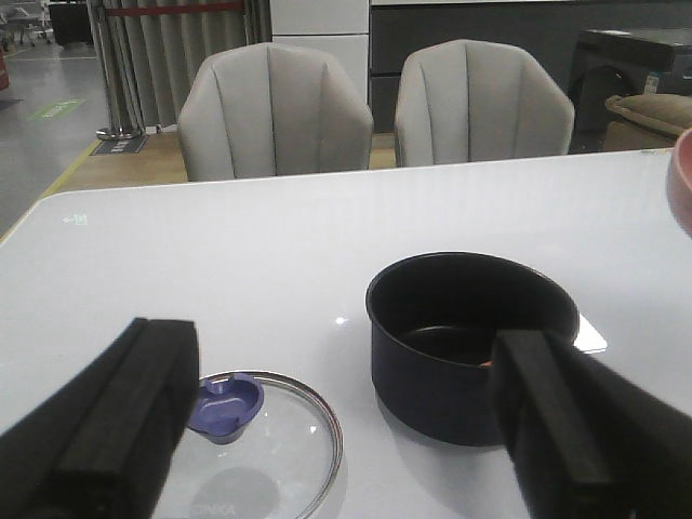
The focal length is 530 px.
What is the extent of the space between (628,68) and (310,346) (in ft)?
6.778

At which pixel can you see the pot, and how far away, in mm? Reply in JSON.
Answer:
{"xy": [470, 346], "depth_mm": 518}

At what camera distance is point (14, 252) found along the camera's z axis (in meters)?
0.702

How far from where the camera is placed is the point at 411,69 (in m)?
1.384

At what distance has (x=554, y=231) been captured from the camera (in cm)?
74.7

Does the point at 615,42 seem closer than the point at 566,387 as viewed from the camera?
No

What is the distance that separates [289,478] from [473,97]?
1.262 m

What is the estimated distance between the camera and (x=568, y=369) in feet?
0.294

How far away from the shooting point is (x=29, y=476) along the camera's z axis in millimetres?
64

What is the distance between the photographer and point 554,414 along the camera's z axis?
0.084 m

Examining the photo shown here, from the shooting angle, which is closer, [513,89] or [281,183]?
[281,183]

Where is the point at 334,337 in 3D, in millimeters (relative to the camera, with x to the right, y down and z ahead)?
(-12, 103, 535)

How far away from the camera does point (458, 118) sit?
4.762 ft

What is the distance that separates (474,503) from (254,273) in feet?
1.240

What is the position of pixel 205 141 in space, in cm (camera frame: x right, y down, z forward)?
(-34.4, -23.0, 129.6)

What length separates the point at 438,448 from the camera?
409 millimetres

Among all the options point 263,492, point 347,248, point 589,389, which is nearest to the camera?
point 589,389

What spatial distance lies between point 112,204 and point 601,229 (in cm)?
73.3

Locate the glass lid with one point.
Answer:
[261,443]
